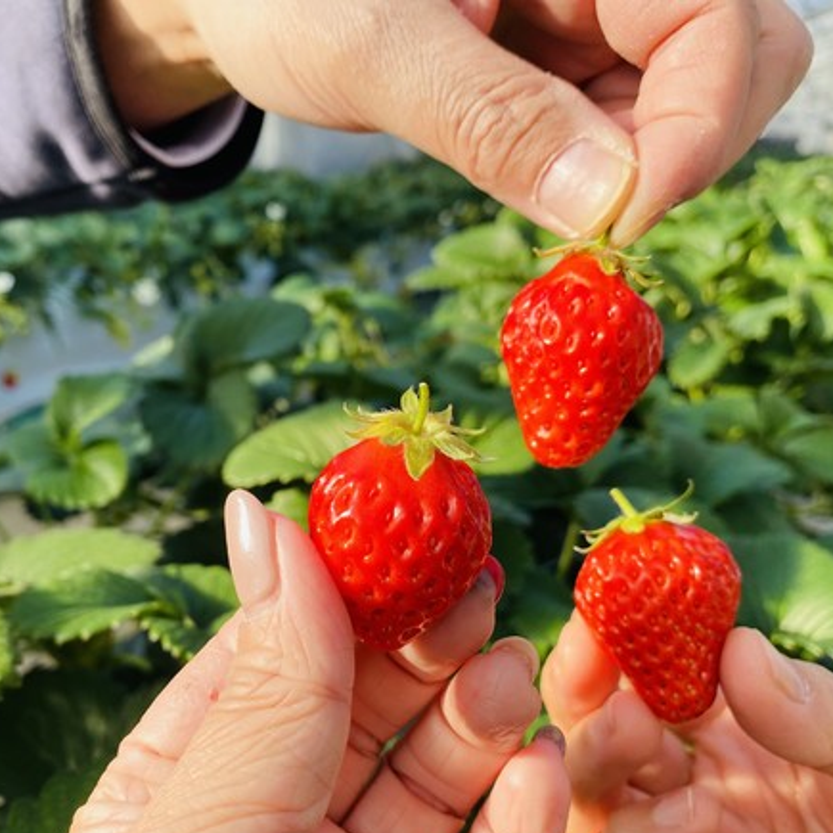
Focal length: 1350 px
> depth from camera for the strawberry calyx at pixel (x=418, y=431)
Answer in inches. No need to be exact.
approx. 9in
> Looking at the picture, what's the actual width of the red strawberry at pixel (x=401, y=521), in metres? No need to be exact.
approx. 0.03m
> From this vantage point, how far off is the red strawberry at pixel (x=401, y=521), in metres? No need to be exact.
approx. 0.23m
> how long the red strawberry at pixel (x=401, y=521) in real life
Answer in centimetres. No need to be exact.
approx. 4cm
